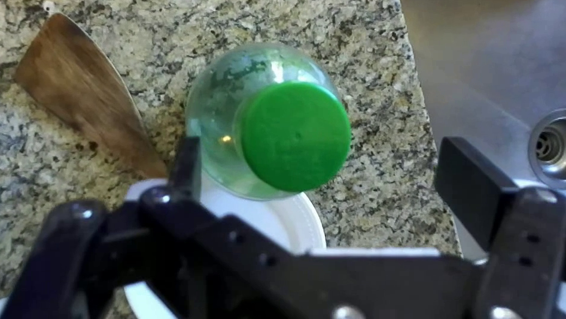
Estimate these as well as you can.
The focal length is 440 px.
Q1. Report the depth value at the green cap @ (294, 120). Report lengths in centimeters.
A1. Depth: 16.0cm.

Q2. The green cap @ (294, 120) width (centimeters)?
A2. Maybe 4.0cm.

